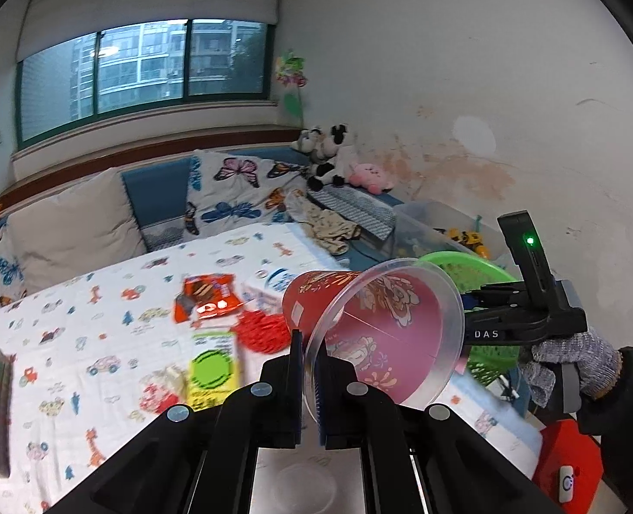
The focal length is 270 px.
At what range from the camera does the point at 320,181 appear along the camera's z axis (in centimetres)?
134.6

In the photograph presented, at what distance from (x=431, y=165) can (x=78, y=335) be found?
4.236 feet

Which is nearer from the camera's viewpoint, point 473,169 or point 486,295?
point 486,295

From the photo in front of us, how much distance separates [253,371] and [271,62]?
2272mm

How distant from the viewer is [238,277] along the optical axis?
43.5cm

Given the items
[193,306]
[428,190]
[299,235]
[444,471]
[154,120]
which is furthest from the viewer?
[154,120]

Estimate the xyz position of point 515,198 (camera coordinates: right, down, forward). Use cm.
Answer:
(76.0, -23.1, 79.0)

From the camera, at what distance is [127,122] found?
1249 millimetres

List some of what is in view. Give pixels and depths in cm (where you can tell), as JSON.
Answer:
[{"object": "yellow-green carton", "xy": [211, 366], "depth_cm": 23.5}, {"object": "clear lid", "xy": [305, 492]}, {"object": "orange wrapper", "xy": [207, 299], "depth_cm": 34.6}, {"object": "red stool", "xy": [587, 473]}, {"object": "red printed cup", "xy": [374, 323], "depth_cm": 15.3}, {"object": "cartoon-print sheet", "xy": [88, 323], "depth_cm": 29.3}]

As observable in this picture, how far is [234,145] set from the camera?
141.7 cm

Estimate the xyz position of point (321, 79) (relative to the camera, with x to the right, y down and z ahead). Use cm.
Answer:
(4.5, -111.3, 140.7)

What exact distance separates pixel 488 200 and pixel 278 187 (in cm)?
93.3

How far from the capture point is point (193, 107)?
58.95 inches

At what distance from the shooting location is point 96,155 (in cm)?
102.5

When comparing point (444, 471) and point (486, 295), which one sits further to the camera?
point (486, 295)

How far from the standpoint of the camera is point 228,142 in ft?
4.576

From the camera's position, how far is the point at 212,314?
1.114ft

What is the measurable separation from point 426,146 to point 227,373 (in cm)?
117.9
